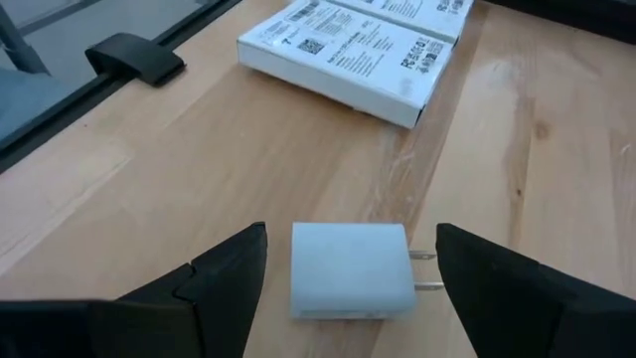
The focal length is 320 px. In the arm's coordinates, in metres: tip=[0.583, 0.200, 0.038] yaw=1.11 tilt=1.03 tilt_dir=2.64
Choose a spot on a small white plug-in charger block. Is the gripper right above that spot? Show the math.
Small white plug-in charger block: pixel (354, 268)
Where the gripper would land: (345, 251)
Error right in the picture: about 0.003 m
Error up in the picture: about -0.006 m
Picture right, in the arm's axes = (cos(yaw), sin(yaw)) = (cos(1.11), sin(1.11)) = (0.445, 0.896)
Picture up, in the arm's axes = (-sin(yaw), cos(yaw)) = (-0.896, 0.445)
Move = error right * picture right + error up * picture up = 0.003 * (0.445, 0.896) + (-0.006) * (-0.896, 0.445) = (0.007, 0.000) m
Goal = tip + move = (0.583, 0.200) + (0.007, 0.000) = (0.590, 0.200) m
Distance to move = sqrt(0.007^2 + 0.000^2) = 0.007 m
Lined up (within 0.02 m)? 0.007 < 0.02, so yes
